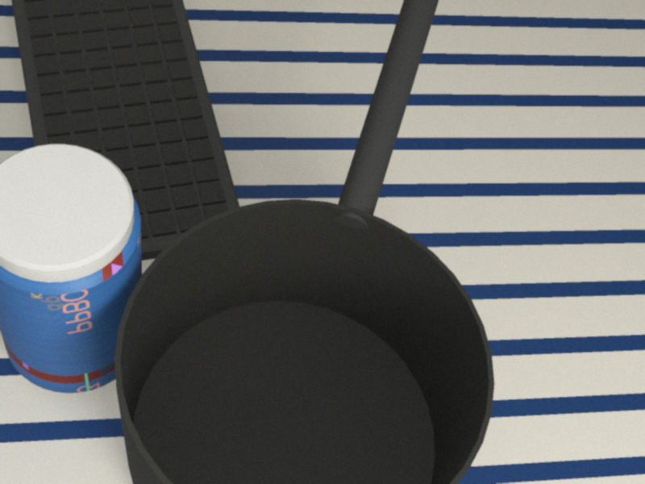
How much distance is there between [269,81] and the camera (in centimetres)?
76.8

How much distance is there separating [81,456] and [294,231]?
0.185m

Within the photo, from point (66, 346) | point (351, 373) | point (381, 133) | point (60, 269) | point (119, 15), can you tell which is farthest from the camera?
point (119, 15)

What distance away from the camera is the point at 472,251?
2.325 ft

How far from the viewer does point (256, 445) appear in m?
0.604

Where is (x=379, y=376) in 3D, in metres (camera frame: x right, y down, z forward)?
(0.037, 0.087, 0.641)

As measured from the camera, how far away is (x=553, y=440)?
0.638 meters

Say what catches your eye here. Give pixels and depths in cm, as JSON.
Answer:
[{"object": "jar", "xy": [65, 264], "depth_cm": 48.9}]

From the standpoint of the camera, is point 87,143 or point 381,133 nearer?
point 381,133

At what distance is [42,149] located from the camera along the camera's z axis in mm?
523

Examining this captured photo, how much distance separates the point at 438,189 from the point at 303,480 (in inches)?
9.79

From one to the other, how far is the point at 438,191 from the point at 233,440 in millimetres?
248

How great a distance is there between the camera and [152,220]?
0.665 meters

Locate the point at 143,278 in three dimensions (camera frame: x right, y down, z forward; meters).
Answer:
(-0.096, 0.020, 0.529)

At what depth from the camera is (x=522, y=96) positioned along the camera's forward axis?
0.797 m

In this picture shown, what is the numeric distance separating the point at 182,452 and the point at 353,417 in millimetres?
109

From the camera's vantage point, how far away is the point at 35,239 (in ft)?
1.619
